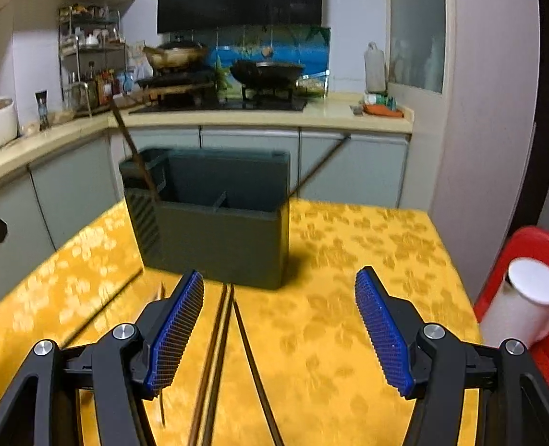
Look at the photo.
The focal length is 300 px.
Work out how far pixel (x=387, y=230) is from the camera's viewpoint. Tell me briefly. I'd say 50.1 cm.
Depth of pixel (x=304, y=347) from the viewer? Tell me briefly. The camera is 29.7 cm from pixel (x=304, y=347).
Depth of pixel (x=307, y=96) from the viewer? Tell me briefly. Close to 140.8 cm.
Does pixel (x=40, y=200) lie farther from the camera than pixel (x=137, y=138)? no
How far away from the viewer does pixel (x=341, y=186) sit? Tell me briefly. Approximately 104.4 cm.
What distance is pixel (x=215, y=118) from the camera at? Tell me briefly. It's roughly 98.7 cm from the lens.
Quick check: how far is pixel (x=40, y=200) from pixel (x=215, y=118)? Tell me briefly. roughly 69.0 cm
